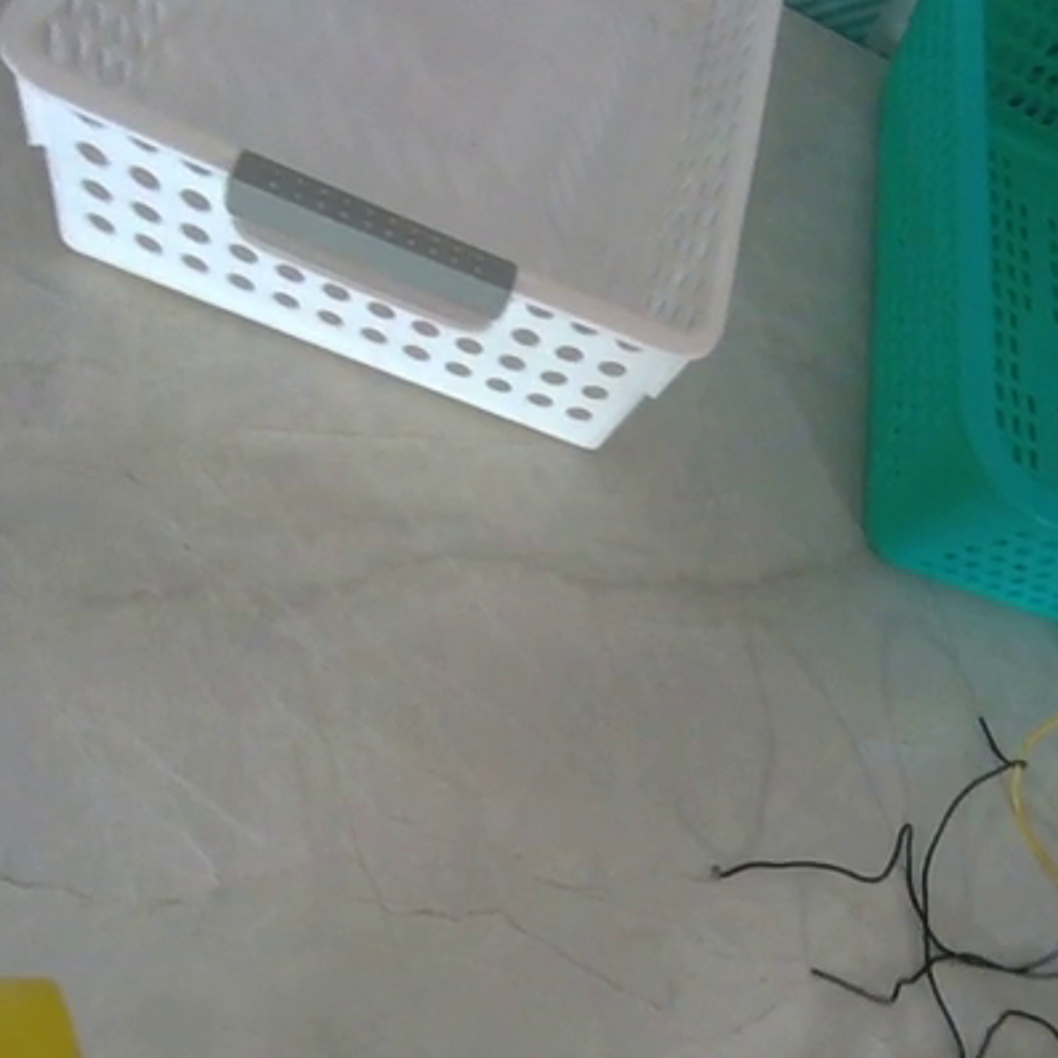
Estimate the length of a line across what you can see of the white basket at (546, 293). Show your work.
Real size ≈ 21.3 cm
Opposite edges: (59, 220), (740, 220)
Apparent size = 740 - 59 = 681 px
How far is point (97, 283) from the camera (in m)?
0.34
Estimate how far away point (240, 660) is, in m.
0.31
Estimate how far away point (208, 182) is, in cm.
28.1
